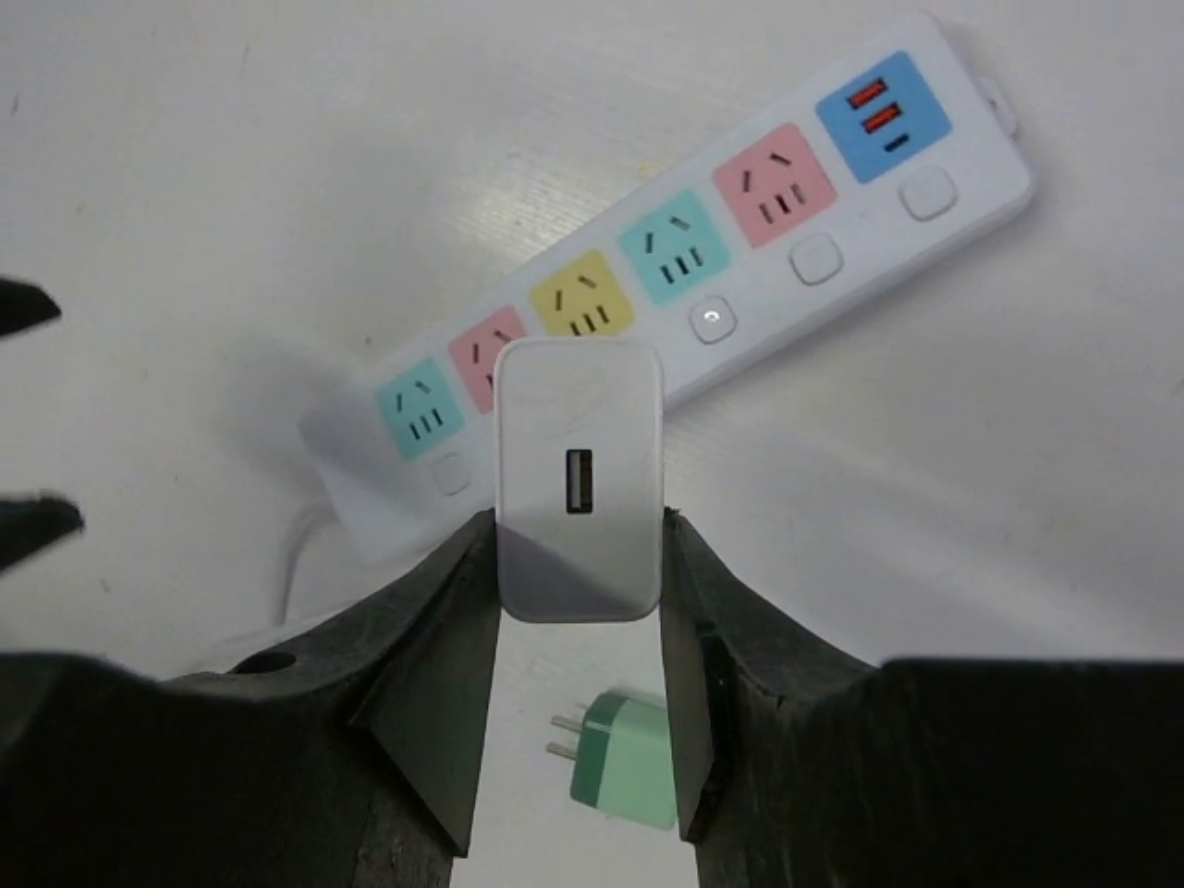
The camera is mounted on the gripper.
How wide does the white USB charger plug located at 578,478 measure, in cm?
3.1 centimetres
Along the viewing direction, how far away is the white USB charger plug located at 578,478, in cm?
13.6 centimetres
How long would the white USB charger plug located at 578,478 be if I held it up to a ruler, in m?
0.053 metres
